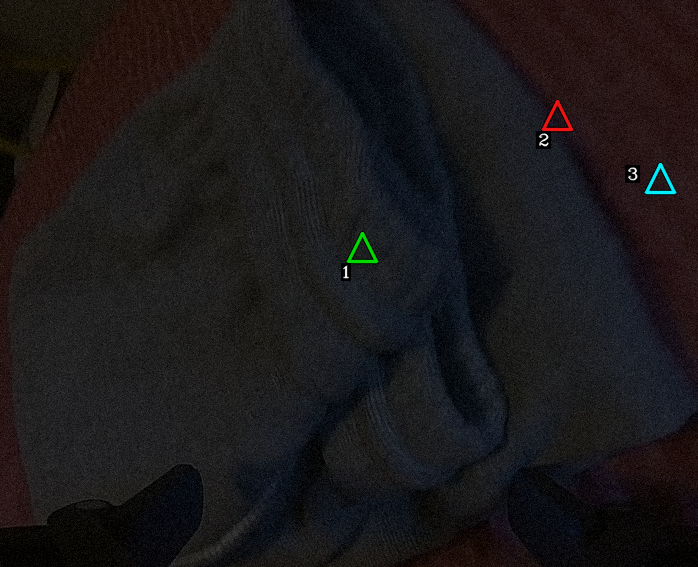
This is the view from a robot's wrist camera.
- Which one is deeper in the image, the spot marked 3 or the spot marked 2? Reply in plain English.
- Depth comparison of the spot marked 2 and the spot marked 3: the farther is the spot marked 2.
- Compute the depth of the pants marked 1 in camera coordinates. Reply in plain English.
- The distance from the camera to the pants marked 1 is 0.127 m.
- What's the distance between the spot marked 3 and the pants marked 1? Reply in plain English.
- The distance separating the spot marked 3 and the pants marked 1 is roughly 0.090 m.
